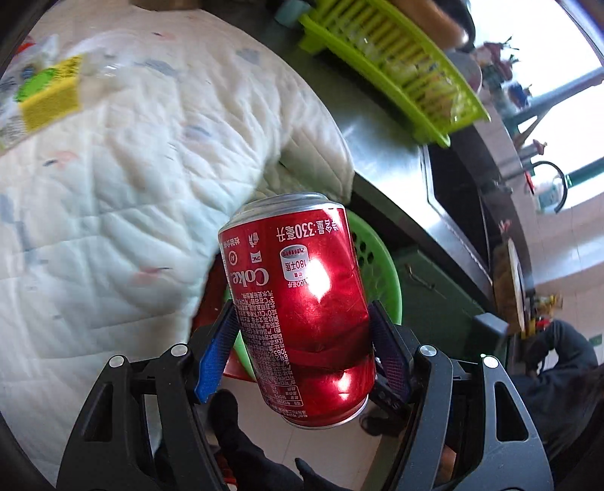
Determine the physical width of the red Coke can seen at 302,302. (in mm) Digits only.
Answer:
57
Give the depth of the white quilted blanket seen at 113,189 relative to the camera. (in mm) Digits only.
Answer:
121
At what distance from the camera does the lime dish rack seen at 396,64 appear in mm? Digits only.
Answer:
298
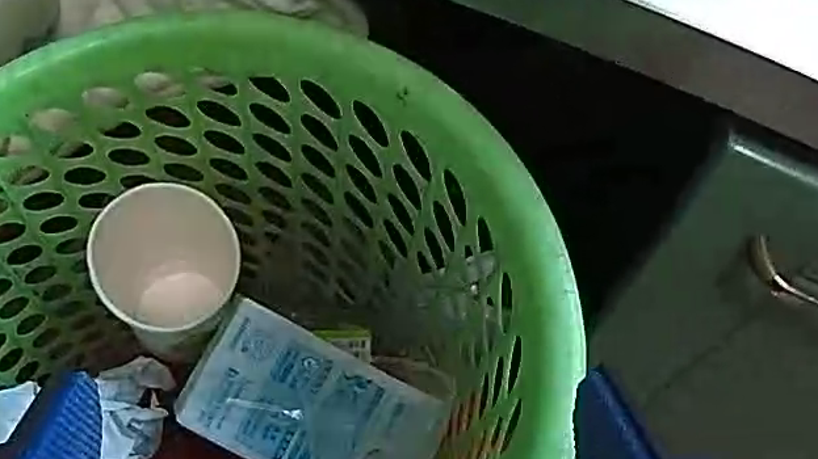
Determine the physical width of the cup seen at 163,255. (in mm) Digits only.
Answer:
71
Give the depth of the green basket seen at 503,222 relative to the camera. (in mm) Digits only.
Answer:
278
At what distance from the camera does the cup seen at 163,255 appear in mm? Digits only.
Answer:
372
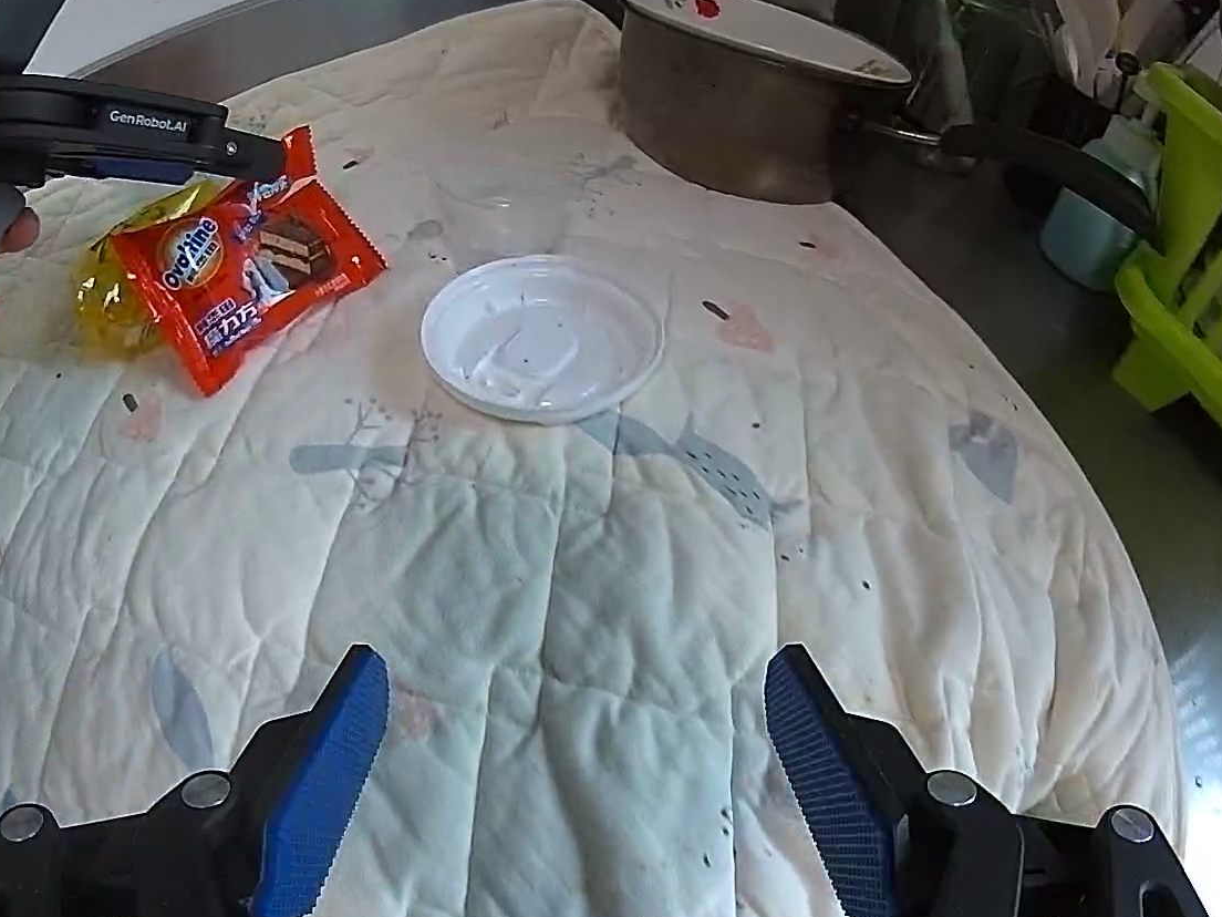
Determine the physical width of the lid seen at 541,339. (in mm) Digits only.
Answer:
102
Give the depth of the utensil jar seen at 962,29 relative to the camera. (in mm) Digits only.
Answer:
352
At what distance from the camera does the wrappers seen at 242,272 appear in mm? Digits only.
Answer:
261
